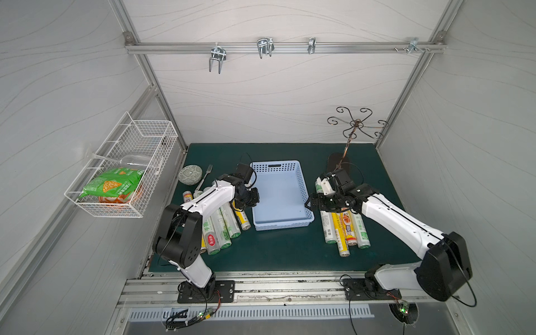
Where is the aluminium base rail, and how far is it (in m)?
(251, 288), 0.759 m
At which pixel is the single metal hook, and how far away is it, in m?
(311, 49), 0.794 m
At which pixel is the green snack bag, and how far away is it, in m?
(115, 185), 0.551 m
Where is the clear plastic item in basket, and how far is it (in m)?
(136, 161), 0.637 m
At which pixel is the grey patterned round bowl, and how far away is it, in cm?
(188, 175), 106.4 cm
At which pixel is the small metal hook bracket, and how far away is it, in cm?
(413, 45), 78.4 cm
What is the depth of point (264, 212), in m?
0.938
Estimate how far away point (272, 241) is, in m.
0.877
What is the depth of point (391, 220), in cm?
50.7
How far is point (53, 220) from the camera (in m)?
0.508
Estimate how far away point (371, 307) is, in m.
0.723
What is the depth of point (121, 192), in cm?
53.7
